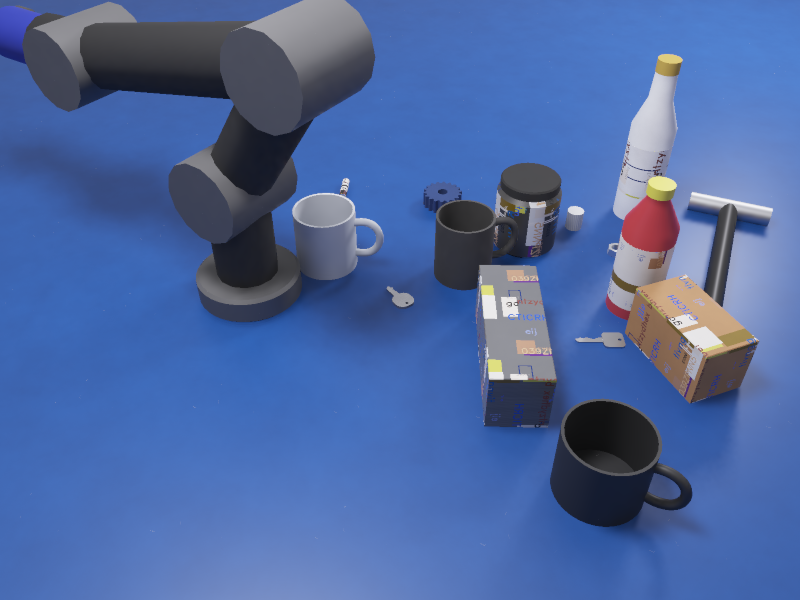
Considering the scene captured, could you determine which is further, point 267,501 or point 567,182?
point 567,182

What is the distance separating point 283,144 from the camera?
2.484 ft

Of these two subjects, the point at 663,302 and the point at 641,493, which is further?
the point at 663,302

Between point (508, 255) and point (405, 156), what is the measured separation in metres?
0.303

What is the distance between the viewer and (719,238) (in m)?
1.018

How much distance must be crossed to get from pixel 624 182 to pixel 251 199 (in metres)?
0.536

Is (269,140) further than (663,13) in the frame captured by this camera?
No

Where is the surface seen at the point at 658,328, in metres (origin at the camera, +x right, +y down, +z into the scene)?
(0.288, 0.032, 0.842)

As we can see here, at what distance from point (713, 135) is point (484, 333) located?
72.6 centimetres

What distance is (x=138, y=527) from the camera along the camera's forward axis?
704mm

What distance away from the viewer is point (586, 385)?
2.766 feet

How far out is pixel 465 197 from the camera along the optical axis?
3.739 ft

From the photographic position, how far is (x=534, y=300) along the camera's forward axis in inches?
33.18

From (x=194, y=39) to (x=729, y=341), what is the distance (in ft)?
2.053

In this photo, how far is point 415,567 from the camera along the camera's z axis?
2.208 feet

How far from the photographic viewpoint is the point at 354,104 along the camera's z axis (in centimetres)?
137.9

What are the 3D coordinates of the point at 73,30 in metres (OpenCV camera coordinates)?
(-0.374, -0.309, 0.867)
